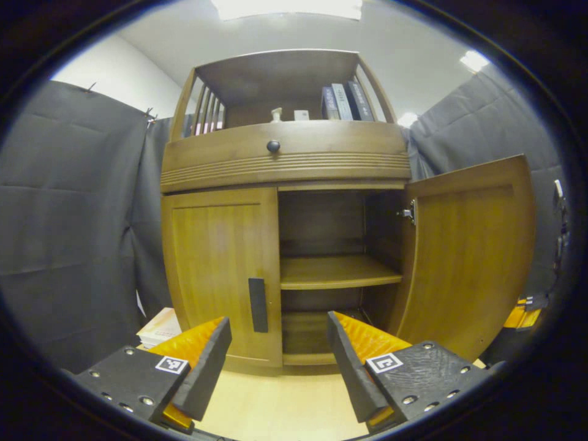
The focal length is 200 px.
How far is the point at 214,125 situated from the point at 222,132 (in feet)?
1.285

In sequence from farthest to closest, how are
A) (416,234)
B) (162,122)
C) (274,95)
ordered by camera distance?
(162,122), (274,95), (416,234)

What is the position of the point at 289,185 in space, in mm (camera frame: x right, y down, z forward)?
(-8, -78, 384)

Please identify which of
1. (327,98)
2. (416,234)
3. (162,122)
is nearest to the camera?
(416,234)

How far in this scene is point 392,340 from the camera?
9.0 cm

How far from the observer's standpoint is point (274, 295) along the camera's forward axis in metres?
0.383

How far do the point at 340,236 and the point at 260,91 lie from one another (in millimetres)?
771

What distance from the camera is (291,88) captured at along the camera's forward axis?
0.657 meters

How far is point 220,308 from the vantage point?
39.7cm

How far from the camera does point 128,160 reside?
2.702ft

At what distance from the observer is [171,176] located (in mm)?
391

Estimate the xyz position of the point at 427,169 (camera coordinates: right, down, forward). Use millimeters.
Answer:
(728, -307, 845)

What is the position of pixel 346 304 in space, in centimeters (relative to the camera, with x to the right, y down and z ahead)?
(22.0, 38.6, 71.2)

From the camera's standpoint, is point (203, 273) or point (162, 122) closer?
point (203, 273)

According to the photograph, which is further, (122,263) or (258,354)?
(122,263)

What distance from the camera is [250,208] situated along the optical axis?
1.256ft

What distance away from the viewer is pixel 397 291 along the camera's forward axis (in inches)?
15.75

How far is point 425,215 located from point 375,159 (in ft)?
0.537

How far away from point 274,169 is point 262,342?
45.9 cm

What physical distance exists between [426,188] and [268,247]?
1.095ft

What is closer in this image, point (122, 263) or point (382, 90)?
point (382, 90)

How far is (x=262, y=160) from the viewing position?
37.9 centimetres

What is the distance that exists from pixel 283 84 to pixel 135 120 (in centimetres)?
107.7
